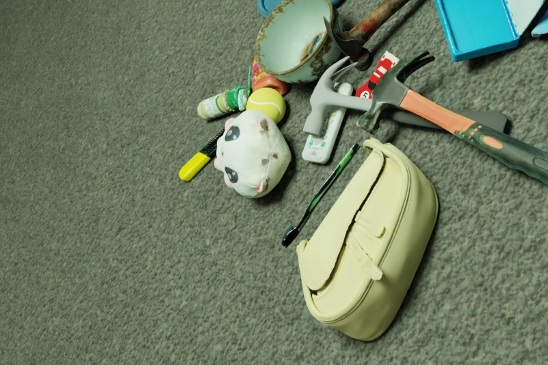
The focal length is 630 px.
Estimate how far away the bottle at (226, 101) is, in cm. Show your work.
Opposite edges: (197, 110), (248, 95)
Physical size across the line of sight ≈ 9.8 cm
Size in the image = √((248 - 197)² + (110 - 95)²) = 53 px
Distance = focal length × physical size / size in the image = 630 × 9.8 / 53 = 116.5 cm
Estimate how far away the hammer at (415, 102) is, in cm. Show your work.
Opposite edges: (304, 123), (507, 119)
Physical size across the line of sight ≈ 28.1 cm
Size in the image = √((507 - 304)² + (123 - 119)²) = 203 px
Distance = focal length × physical size / size in the image = 630 × 28.1 / 203 = 87.2 cm
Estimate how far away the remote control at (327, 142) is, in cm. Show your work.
Opposite edges: (342, 83), (313, 163)
Physical size across the line of sight ≈ 13.2 cm
Size in the image = √((342 - 313)² + (163 - 83)²) = 85 px
Distance = focal length × physical size / size in the image = 630 × 13.2 / 85 = 97.8 cm
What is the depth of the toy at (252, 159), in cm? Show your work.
Opposite edges: (251, 109), (251, 198)
Physical size across the line of sight ≈ 14.3 cm
Size in the image = 198 - 109 = 89 px
Distance = focal length × physical size / size in the image = 630 × 14.3 / 89 = 101.2 cm
